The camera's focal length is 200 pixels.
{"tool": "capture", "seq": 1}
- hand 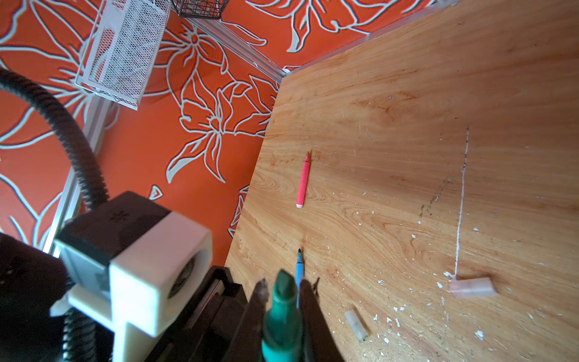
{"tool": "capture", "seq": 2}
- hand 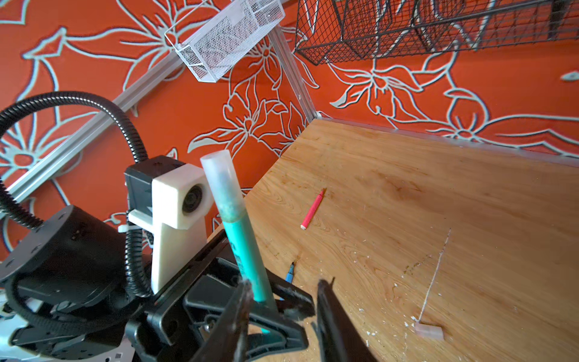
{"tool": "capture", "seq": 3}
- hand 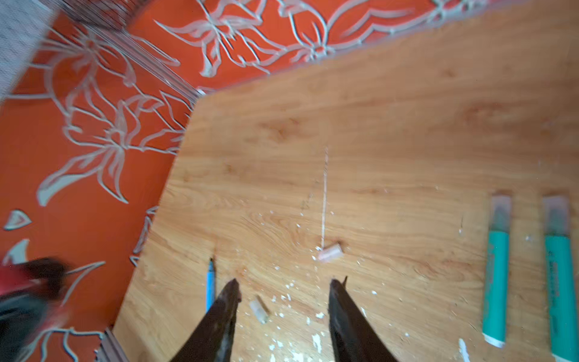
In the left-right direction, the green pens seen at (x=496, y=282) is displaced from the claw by 21.0 cm to the right.
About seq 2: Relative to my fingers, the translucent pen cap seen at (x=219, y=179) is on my left.
